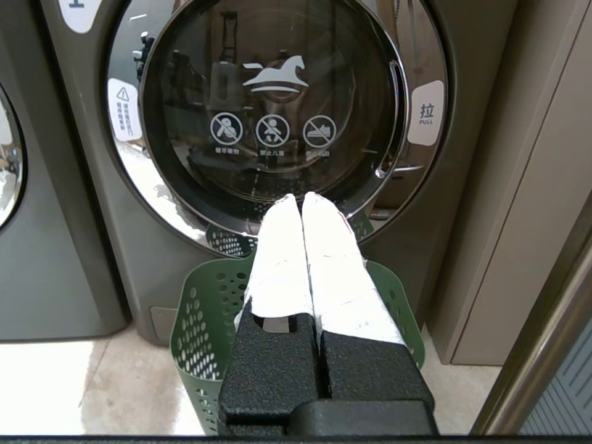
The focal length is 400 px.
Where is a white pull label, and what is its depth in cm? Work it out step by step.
Pixel: (428, 94)
Edge pixels: (424, 145), (430, 83)
Size in pixels = √((430 - 424)² + (145 - 83)²) = 62 px
True size ≈ 9.3 cm
Distance = focal length × true size / size in pixels = 400 × 9.3 / 62 = 60.0 cm
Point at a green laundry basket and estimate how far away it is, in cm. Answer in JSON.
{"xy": [214, 285], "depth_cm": 76.3}
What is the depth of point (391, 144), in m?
0.631
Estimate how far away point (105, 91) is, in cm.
60.8
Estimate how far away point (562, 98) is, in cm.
56.1
